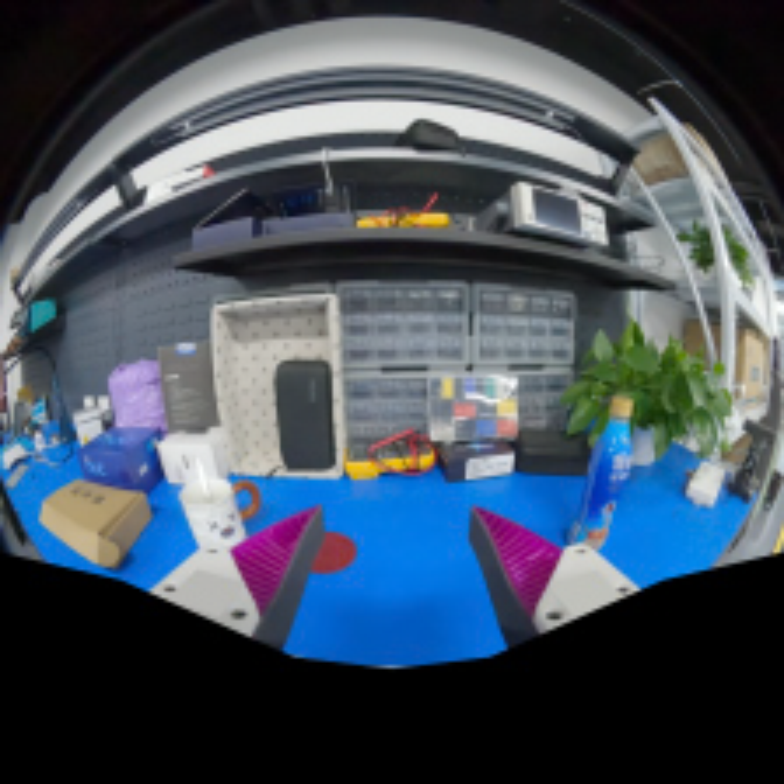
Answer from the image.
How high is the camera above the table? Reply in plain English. It's 12.1 inches up.
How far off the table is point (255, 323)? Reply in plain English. Its height is 12.1 inches.
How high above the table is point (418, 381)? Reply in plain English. Its height is 6.5 inches.
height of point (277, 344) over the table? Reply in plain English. Its height is 10.1 inches.
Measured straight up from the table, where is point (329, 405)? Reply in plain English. Its height is 5.7 inches.
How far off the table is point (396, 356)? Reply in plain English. It's 8.7 inches up.
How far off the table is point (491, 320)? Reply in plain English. Its height is 11.8 inches.
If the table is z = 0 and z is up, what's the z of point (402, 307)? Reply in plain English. It's 12.7 inches up.
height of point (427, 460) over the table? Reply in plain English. Its height is 1.1 inches.
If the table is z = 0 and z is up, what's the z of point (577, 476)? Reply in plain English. It's 0.0 inches up.
